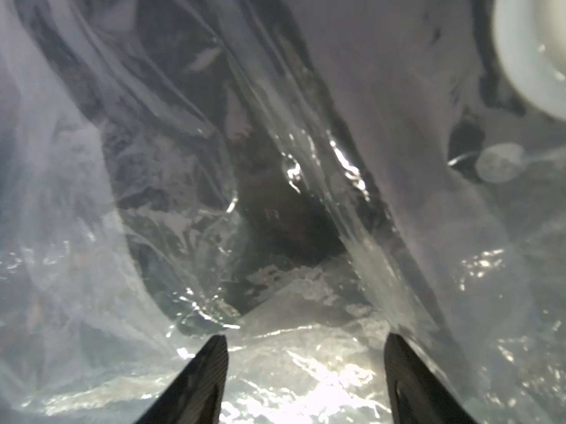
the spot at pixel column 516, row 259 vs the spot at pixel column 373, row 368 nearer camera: spot at pixel column 516, row 259
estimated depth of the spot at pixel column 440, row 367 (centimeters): 9.8
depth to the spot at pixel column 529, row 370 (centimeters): 8.6
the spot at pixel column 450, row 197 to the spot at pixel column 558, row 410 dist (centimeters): 7.6
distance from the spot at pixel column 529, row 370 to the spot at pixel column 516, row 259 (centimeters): 3.7
